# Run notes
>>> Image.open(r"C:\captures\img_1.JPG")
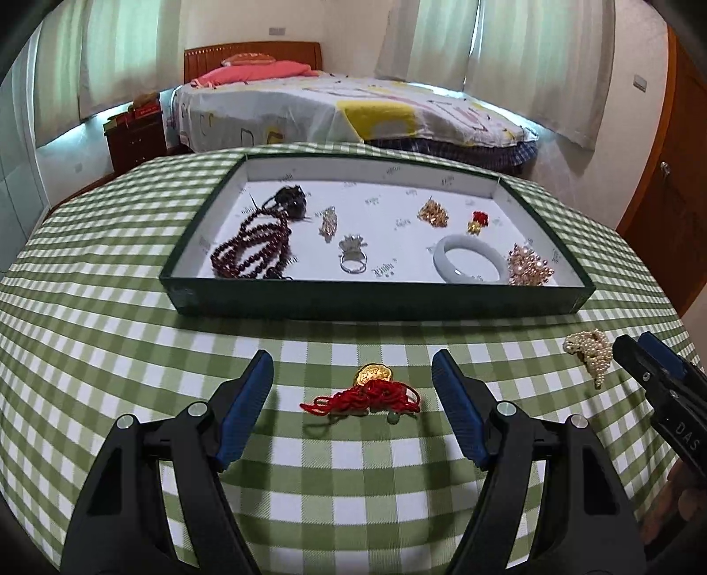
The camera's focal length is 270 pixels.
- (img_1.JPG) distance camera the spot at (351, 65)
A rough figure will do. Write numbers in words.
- One hundred ninety centimetres.
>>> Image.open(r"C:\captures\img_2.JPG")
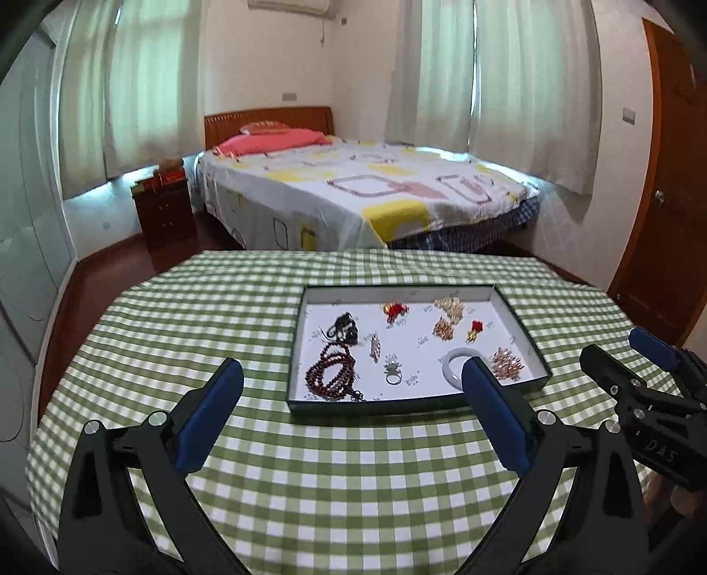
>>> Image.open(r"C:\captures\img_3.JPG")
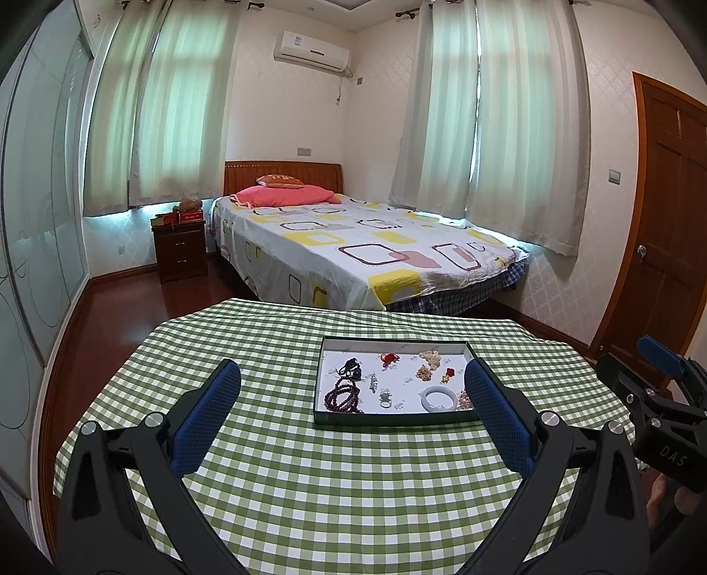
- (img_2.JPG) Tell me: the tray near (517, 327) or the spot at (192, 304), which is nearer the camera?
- The tray near (517, 327).
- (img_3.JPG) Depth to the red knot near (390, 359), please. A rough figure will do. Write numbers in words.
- Fifty-six centimetres.
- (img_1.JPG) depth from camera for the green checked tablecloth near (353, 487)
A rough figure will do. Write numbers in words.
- Ten centimetres.
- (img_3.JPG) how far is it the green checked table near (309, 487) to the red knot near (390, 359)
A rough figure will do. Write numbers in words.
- Thirty-two centimetres.
